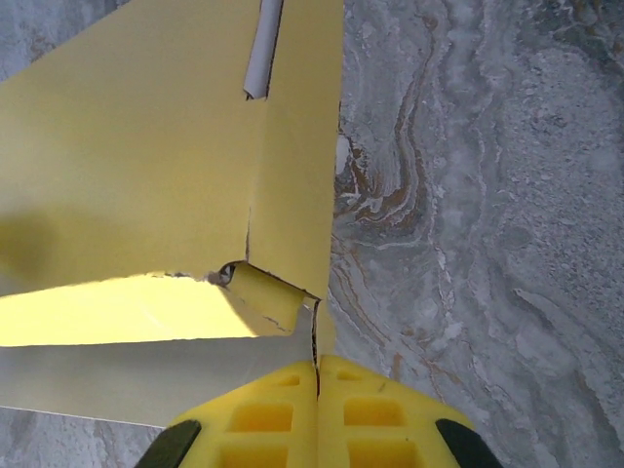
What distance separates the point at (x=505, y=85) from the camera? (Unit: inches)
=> 7.6
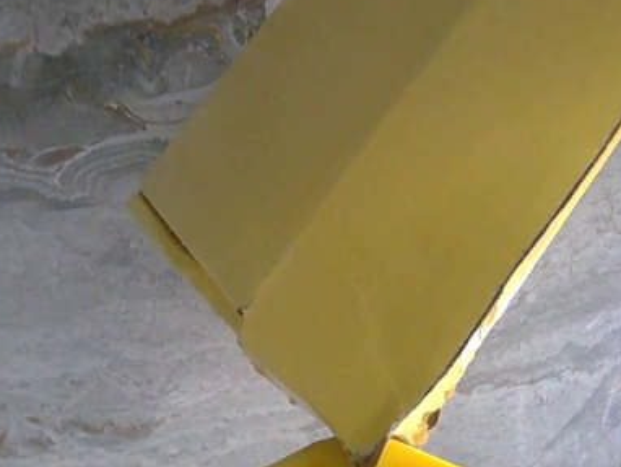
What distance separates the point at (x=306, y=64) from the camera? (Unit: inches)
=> 3.9
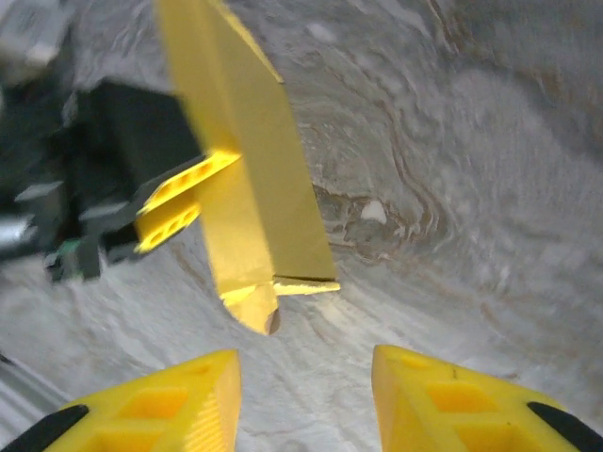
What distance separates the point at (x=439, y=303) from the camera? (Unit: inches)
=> 10.8
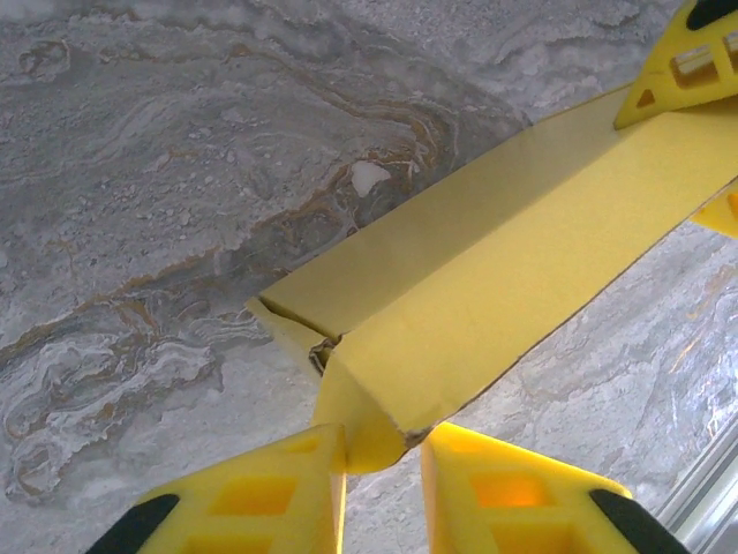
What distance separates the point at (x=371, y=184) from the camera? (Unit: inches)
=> 9.8
